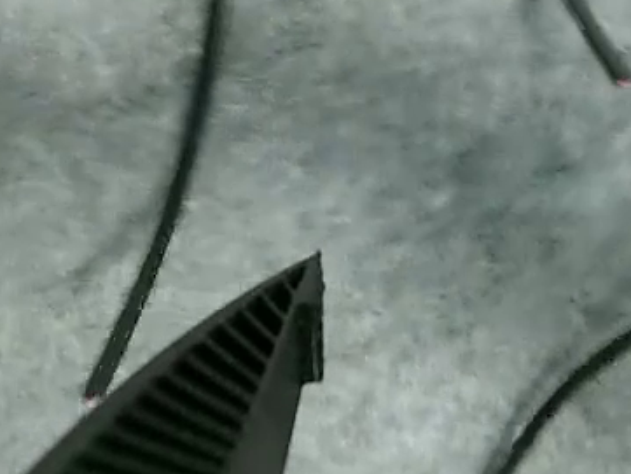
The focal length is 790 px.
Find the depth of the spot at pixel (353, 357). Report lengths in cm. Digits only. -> 23
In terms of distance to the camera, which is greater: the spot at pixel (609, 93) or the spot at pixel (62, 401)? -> spot at pixel (62, 401)
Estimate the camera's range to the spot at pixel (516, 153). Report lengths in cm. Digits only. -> 21
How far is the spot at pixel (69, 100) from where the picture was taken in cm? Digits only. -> 23
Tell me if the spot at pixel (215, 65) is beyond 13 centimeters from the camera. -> Yes.
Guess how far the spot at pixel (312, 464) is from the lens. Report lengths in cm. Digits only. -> 23
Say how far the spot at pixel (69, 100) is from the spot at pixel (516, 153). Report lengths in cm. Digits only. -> 13
